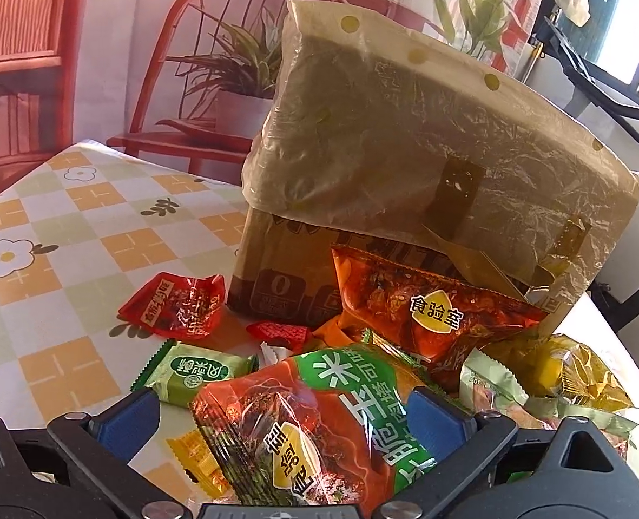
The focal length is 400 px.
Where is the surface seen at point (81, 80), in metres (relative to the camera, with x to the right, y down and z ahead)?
(-0.351, -0.284, 0.496)

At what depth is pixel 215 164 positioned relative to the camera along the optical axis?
726 mm

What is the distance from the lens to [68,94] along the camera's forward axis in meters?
0.494

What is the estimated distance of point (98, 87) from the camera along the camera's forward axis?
522mm

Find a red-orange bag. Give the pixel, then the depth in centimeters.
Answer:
(430, 304), 22.1 centimeters

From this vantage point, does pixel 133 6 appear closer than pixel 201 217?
No

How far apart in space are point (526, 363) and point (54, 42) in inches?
26.64

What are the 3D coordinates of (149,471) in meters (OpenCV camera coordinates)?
(-0.093, 0.116, 0.187)

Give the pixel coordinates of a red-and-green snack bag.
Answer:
[311, 429]

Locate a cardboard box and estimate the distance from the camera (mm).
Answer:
(425, 158), 238 mm

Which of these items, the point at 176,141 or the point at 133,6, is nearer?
the point at 133,6

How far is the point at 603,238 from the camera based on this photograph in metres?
0.269

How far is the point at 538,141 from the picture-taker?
0.226m

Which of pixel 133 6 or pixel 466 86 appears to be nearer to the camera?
pixel 466 86

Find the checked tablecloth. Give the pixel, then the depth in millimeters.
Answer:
[35,277], 265 millimeters

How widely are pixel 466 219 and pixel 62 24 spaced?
22.94 inches

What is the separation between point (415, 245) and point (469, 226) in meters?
0.041

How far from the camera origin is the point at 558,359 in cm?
22.5

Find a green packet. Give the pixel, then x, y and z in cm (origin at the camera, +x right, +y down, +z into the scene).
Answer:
(197, 369), at (-7.4, 6.7, 23.2)

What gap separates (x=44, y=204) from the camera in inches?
13.61

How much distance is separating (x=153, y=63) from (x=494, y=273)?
578 millimetres

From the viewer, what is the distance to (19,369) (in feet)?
0.656

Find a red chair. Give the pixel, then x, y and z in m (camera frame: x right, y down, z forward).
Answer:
(163, 144), at (-0.268, -0.207, 0.652)
